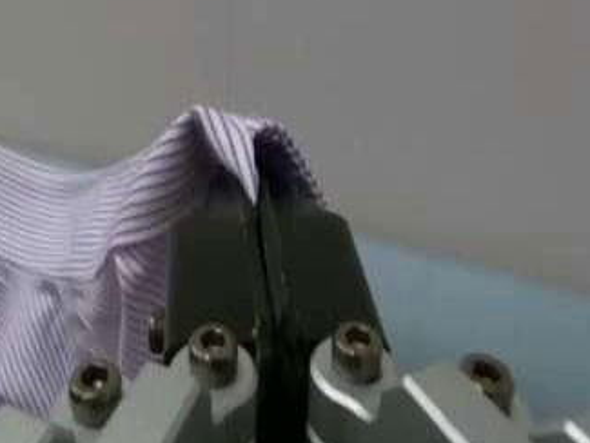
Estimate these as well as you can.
the surface at [391, 216] depth value ... 66.7cm
depth to the surface at [452, 195] ... 63.1cm
depth reading for the surface at [589, 347] ... 54.6cm
depth reading for the surface at [333, 182] ... 67.4cm
distance from camera to the surface at [445, 285] ... 58.9cm
depth at the surface at [200, 51] ... 68.6cm
